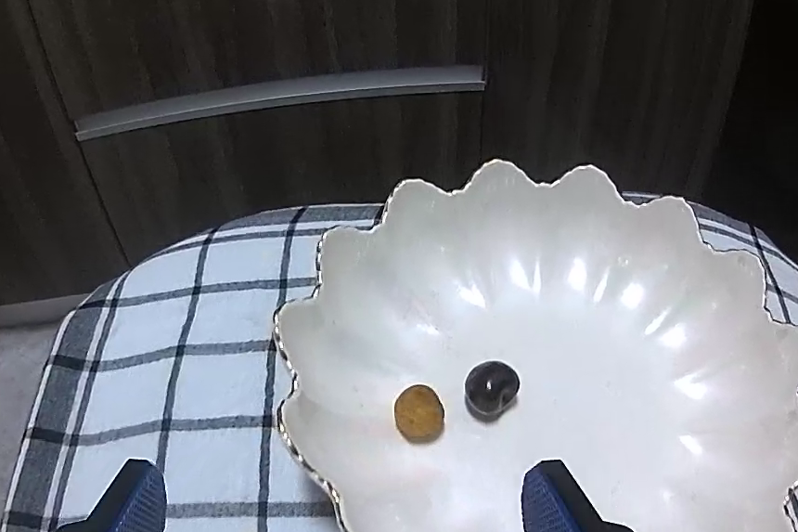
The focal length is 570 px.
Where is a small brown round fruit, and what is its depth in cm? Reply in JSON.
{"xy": [419, 408], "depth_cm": 28.0}
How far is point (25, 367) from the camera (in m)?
0.964
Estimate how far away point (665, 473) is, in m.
0.258
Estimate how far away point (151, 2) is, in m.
0.601
